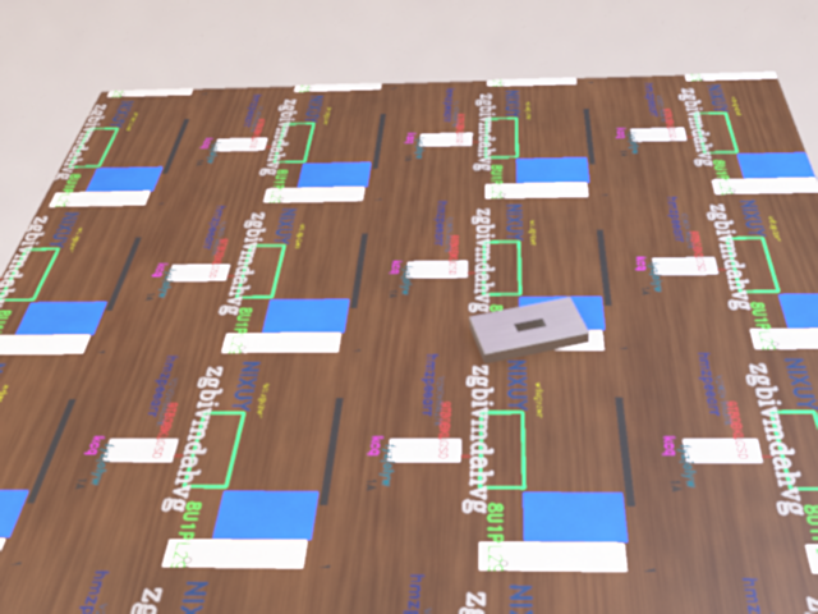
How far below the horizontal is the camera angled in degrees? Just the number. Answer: 40
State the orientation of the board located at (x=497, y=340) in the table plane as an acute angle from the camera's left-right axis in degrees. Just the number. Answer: 13
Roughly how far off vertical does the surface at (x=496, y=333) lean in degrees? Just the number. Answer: 90
